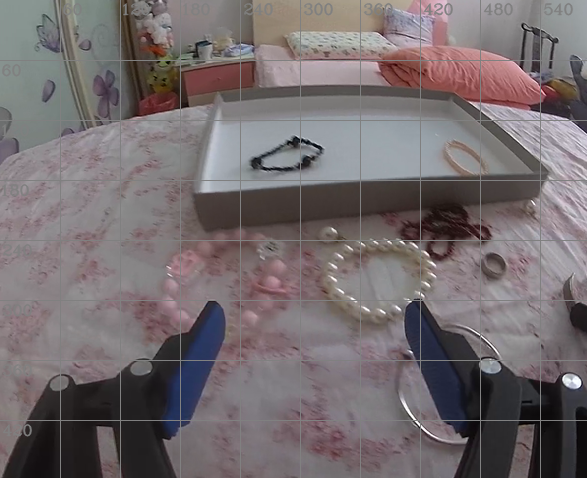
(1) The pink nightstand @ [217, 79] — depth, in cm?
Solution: 170.4
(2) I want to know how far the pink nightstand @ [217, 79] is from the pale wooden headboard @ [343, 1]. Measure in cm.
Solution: 104.0
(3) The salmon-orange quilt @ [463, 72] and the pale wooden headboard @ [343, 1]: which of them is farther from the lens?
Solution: pale wooden headboard
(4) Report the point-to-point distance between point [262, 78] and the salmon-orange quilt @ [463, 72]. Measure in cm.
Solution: 100.2
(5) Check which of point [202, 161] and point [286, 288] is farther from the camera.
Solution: point [202, 161]
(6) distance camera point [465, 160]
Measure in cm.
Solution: 29.2
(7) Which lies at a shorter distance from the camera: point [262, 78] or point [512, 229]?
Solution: point [512, 229]
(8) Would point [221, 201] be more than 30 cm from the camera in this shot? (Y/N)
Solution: N.
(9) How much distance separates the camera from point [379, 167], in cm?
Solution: 27.9
